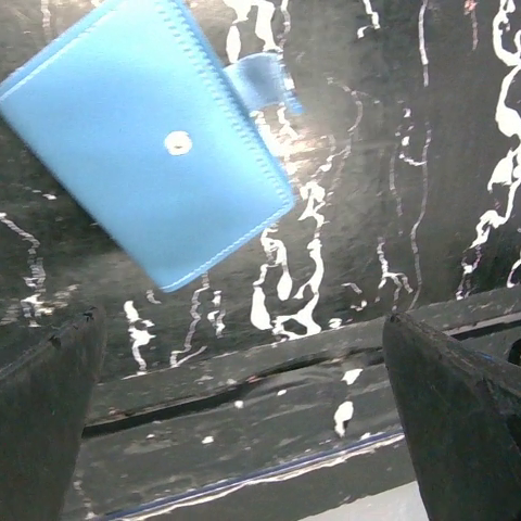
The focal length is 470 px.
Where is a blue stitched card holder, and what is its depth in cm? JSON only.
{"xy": [125, 105], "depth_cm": 17.0}
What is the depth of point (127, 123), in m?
0.173
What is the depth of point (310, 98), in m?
0.214
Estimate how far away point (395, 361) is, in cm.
13.9
